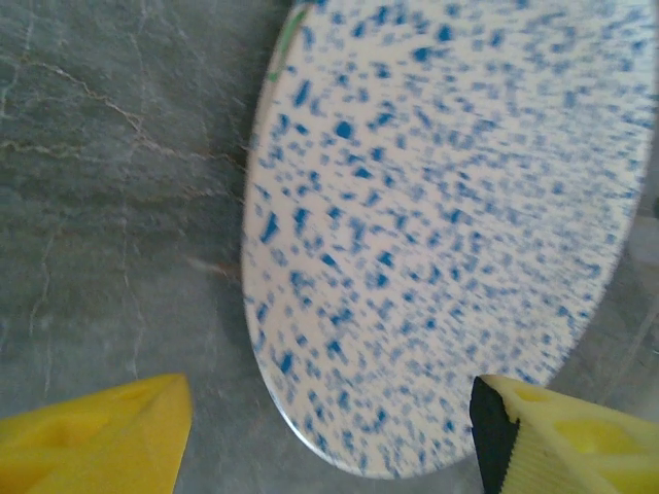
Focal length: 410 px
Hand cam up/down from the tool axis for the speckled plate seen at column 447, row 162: up
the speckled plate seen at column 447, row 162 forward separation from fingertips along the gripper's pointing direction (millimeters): 83
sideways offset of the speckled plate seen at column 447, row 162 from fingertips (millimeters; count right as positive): +44
